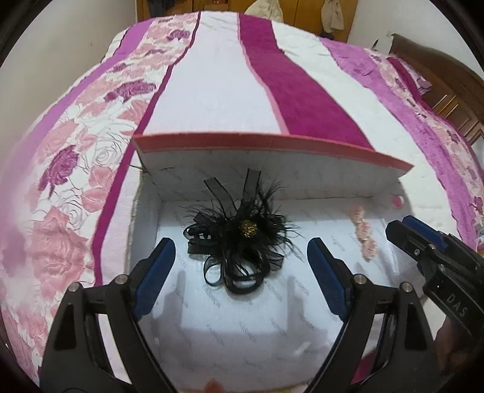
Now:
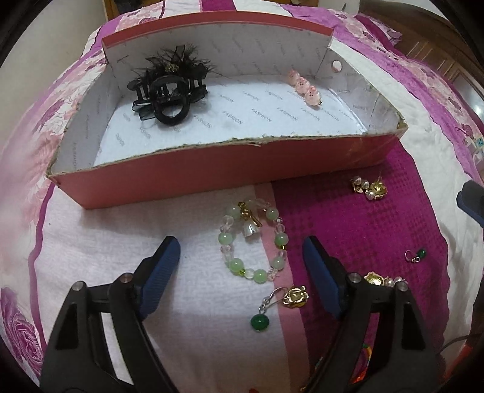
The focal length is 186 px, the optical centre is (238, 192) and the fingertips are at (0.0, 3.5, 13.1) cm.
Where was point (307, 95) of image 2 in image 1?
[366, 246]
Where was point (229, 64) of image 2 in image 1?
[300, 189]
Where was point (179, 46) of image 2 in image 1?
[251, 171]
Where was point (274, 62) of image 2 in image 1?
[342, 188]
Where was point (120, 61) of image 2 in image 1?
[163, 171]
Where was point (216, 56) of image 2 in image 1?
[289, 181]
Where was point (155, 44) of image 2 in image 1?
[218, 162]
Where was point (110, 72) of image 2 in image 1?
[148, 180]
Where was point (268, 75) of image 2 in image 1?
[333, 199]
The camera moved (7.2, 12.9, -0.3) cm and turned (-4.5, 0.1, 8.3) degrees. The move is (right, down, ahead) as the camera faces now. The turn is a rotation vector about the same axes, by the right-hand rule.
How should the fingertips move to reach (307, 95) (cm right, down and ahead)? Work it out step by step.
Match in image 1: (366, 246)
Lens distortion: too large to triangulate
Depth by eye ≈ 17.1 cm
Right of the camera ≈ 7.5 cm
Down from the camera ≈ -10.5 cm
From the fingertips = (right, down, depth) - fingertips = (7.5, -10.5, 17.1) - (0.0, 3.5, 13.1) = (7.5, -14.0, 4.0) cm
Between the fingers? no
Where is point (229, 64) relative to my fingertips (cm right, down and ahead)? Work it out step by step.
Match in image 1: (300, 189)
Lens distortion: too large to triangulate
Depth by eye ≈ 18.6 cm
Right of the camera ≈ -1.2 cm
Down from the camera ≈ -15.4 cm
From the fingertips = (right, down, depth) - fingertips = (-1.2, -15.4, 18.6) - (0.0, 3.5, 13.1) = (-1.2, -18.9, 5.5) cm
Between the fingers? no
